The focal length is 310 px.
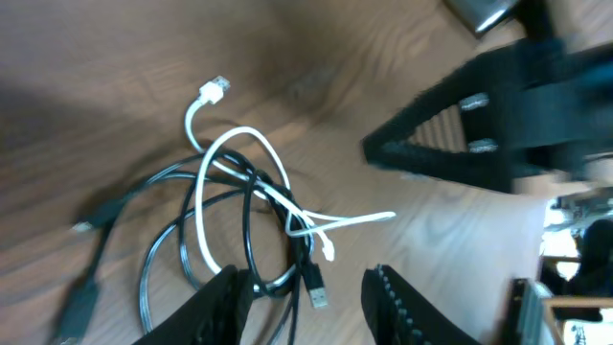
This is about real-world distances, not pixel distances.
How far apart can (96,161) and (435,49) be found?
57.4 cm

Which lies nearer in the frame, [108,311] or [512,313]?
[108,311]

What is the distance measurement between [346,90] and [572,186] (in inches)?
10.92

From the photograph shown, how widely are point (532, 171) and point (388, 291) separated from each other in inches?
3.99

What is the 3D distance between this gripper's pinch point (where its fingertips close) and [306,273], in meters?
0.174

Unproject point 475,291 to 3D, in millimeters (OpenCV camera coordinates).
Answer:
(232, 165, 430)

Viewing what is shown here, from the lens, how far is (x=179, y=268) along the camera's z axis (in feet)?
0.708

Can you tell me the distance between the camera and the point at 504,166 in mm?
135

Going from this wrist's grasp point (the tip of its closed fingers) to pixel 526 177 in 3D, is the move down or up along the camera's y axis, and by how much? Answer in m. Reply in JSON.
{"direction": "up", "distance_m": 0.032}

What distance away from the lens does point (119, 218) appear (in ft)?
0.664

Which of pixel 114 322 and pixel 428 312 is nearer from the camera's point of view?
pixel 428 312

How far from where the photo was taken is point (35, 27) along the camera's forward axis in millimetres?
204

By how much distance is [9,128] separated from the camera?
0.596 feet

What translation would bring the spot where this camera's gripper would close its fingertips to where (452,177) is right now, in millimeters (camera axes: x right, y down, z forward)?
(71, -31, 57)

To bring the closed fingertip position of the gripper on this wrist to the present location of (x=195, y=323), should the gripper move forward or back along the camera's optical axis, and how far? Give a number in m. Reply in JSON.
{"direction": "back", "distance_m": 0.034}

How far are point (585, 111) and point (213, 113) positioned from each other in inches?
9.52

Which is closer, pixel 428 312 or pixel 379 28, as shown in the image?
pixel 428 312

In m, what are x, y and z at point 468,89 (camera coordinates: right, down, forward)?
(0.071, -0.037, 0.138)

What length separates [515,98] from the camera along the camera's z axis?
129 mm

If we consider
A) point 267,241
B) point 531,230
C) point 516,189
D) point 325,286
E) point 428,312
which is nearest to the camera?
point 428,312

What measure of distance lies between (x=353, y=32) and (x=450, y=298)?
375 mm

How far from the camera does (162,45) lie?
0.254 metres

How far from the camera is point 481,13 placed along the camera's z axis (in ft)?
0.538

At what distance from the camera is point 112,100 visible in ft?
0.721

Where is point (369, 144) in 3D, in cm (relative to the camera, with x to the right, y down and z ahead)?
(3.3, -1.6, 17.1)

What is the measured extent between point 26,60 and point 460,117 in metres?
0.260

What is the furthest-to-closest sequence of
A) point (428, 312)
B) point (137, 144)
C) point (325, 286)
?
point (325, 286)
point (137, 144)
point (428, 312)
